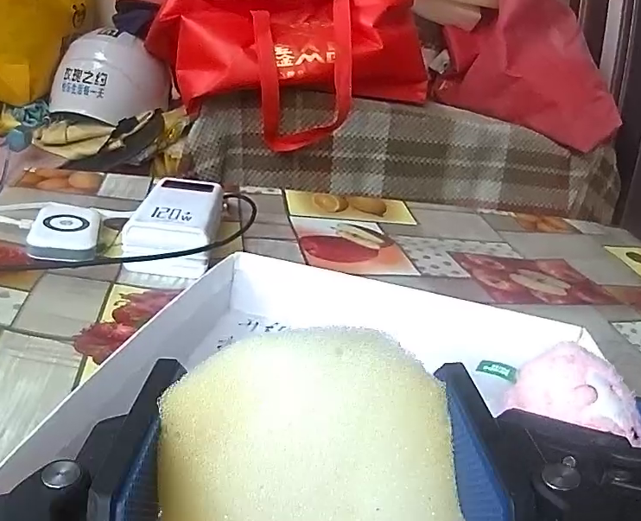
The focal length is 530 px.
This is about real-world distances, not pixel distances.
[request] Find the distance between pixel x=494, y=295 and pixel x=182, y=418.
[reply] 41 centimeters
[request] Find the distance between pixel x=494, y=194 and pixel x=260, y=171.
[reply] 37 centimeters
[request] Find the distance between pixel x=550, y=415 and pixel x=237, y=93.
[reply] 66 centimeters
